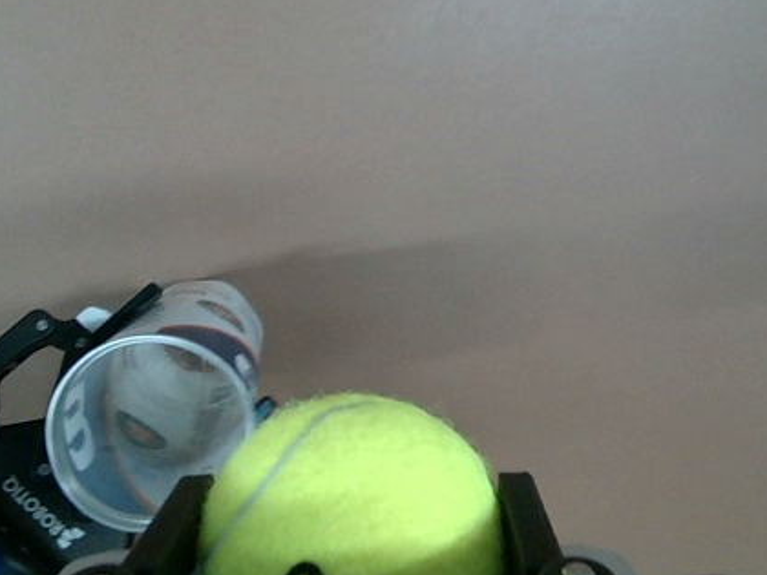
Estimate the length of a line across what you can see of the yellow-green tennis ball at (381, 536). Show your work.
True size ≈ 5.6 cm
Edges: (201, 536), (501, 536)
Apparent size = 501 - 201 = 300 px
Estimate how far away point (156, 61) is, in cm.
43.1
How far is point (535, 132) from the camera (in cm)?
46.0
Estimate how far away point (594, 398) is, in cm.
50.2
